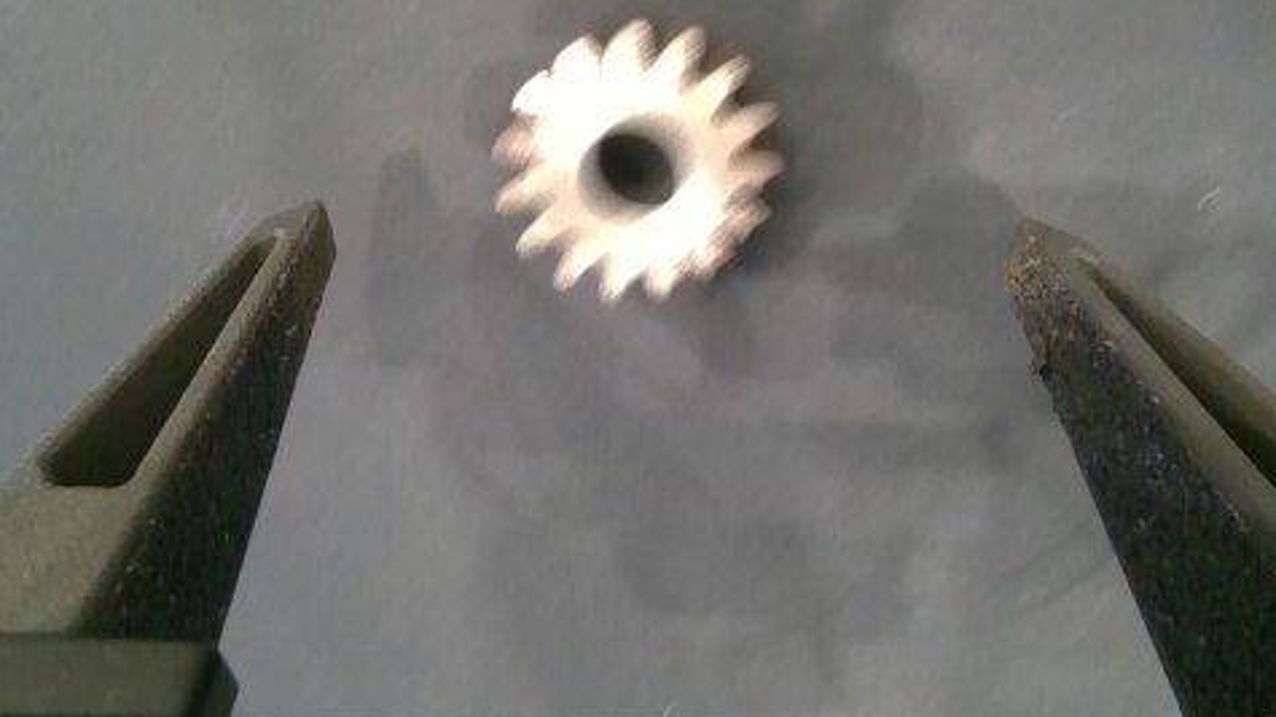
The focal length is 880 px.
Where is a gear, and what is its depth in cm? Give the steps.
Pixel: (640, 167)
Edge pixels: (554, 244), (739, 60)
Apparent size = sqrt((739 - 554)**2 + (244 - 60)**2) = 261 px
Actual size ~ 4.1 cm
Distance = focal length * actual size / apparent size = 880 * 4.1 / 261 = 13.8 cm
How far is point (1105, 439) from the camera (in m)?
0.098
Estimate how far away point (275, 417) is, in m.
0.105
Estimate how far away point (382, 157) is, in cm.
16.2
